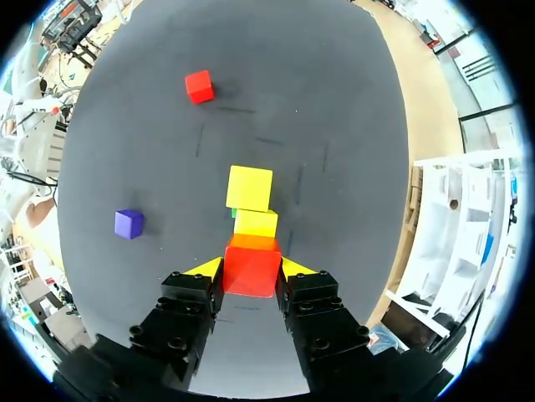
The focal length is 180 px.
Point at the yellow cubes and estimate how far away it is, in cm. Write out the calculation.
Pixel: (249, 188)
Opposite edges: (228, 186), (271, 191)
Span in the image = sqrt((271 - 228)^2 + (191 - 186)^2) = 43 px
Real span ≈ 3.0 cm
Distance from the camera = focal length * real span / span in the image = 180 * 3.0 / 43 = 12.6 cm
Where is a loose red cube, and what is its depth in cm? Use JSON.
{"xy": [199, 86], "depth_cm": 17.5}
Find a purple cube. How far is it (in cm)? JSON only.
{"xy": [129, 223], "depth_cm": 17.4}
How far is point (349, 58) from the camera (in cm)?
20.7
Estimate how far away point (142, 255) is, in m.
0.206
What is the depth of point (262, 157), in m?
0.209
